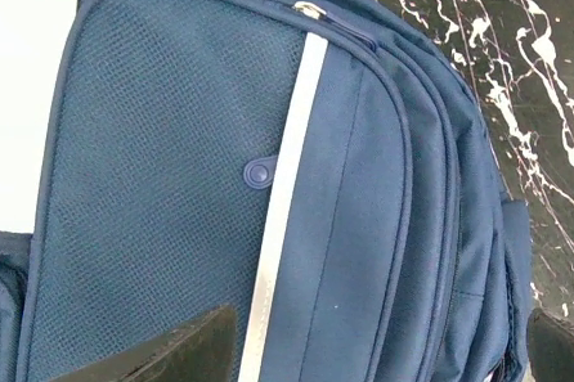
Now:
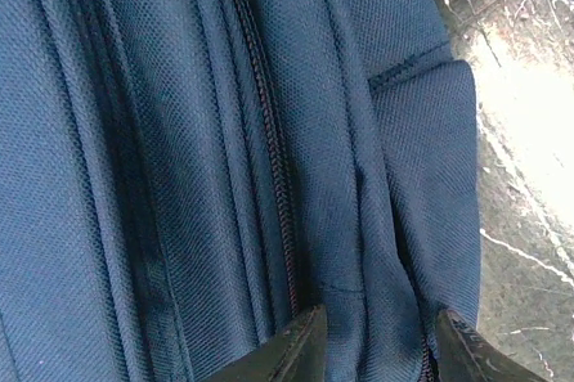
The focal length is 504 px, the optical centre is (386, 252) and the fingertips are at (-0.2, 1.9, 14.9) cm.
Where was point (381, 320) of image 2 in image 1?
[490, 312]
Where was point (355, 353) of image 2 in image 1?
[471, 335]
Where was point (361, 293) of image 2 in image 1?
[482, 296]
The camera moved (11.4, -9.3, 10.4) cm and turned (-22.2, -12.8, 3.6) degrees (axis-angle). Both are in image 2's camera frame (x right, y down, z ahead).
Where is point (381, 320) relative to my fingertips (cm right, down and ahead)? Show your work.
In image 1: (490, 312)
Lens distortion: small
With the camera's turn undone = (490, 312) rotated by (22.2, 12.8, -3.6) degrees = (620, 98)
Parallax in x = 620 - 381 = 239 px
Pixels from centre = 620 - 386 = 234 px
Depth = (focal length * move right - pixels from centre * move ahead) / parallax = (504 * 11.4 - 234 * 10.4) / 239 = (5745.6 - 2433.6) / 239 = 3312 / 239 = 13.9 cm
Right of the camera = (x - centre x) * depth / focal length = (381 - 386) * 13.9 / 504 = -0.1 cm
Down from the camera = (y - centre y) * depth / focal length = (320 - 252) * 13.9 / 504 = 1.9 cm
From the fingertips = (right, down, depth) - fingertips = (-0.1, 1.9, 13.9) - (-0.2, 1.9, 14.9) = (0.1, 0.0, -1.0) cm
Is that point where the fingertips would close? yes
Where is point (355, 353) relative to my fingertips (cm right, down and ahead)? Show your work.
In image 1: (471, 335)
Lens distortion: small
With the camera's turn undone = (471, 335) rotated by (22.2, 12.8, -3.6) degrees = (596, 125)
Parallax in x = 596 - 355 = 241 px
Pixels from centre = 596 - 386 = 210 px
Depth = (focal length * move right - pixels from centre * move ahead) / parallax = (504 * 11.4 - 210 * 10.4) / 241 = (5745.6 - 2184) / 241 = 3561.6 / 241 = 14.8 cm
Right of the camera = (x - centre x) * depth / focal length = (355 - 386) * 14.8 / 504 = -0.9 cm
Down from the camera = (y - centre y) * depth / focal length = (353 - 252) * 14.8 / 504 = 3.0 cm
From the fingertips = (right, down, depth) - fingertips = (-0.9, 3.0, 14.8) - (-0.2, 1.9, 14.9) = (-0.7, 1.1, -0.1) cm
Is that point where the fingertips would close? yes
